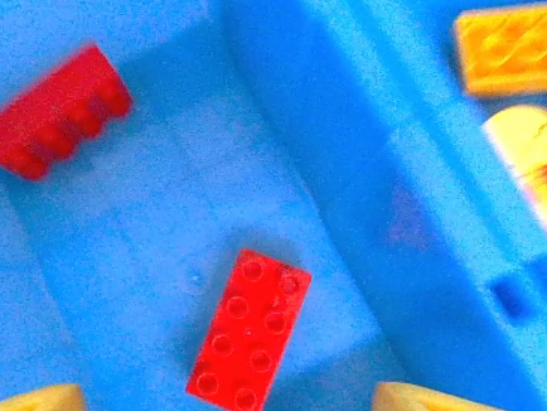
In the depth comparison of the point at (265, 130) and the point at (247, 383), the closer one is the point at (247, 383).
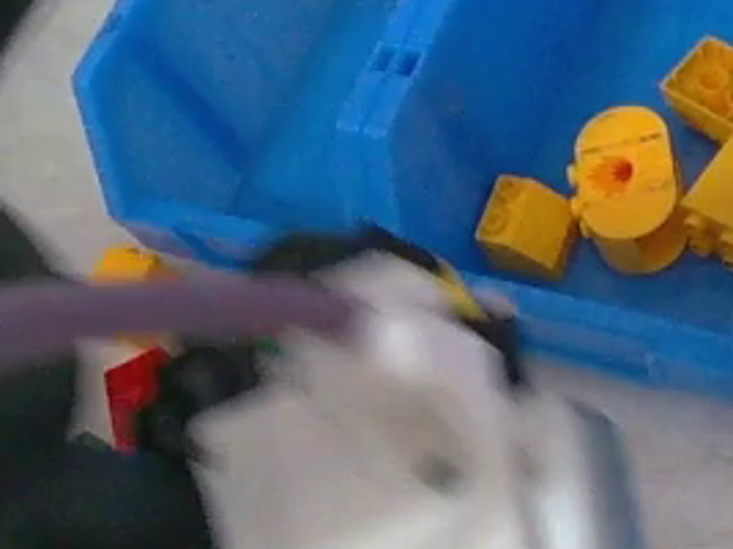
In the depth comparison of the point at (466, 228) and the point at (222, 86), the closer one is the point at (466, 228).
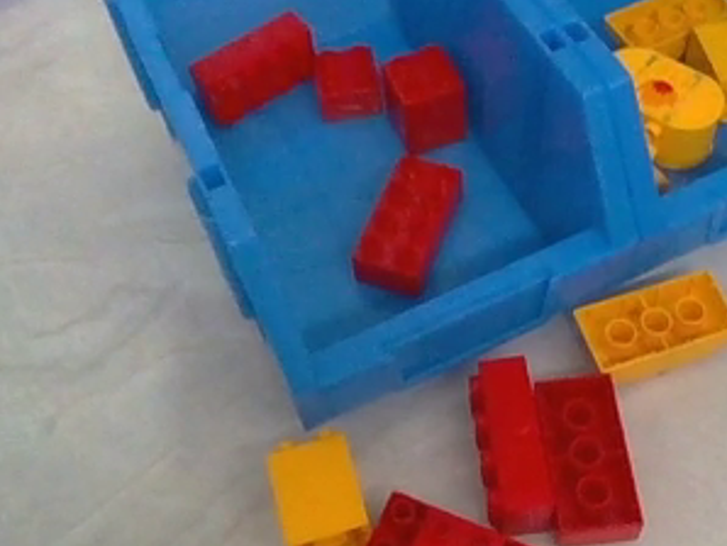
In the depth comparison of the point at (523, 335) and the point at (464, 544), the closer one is the point at (464, 544).
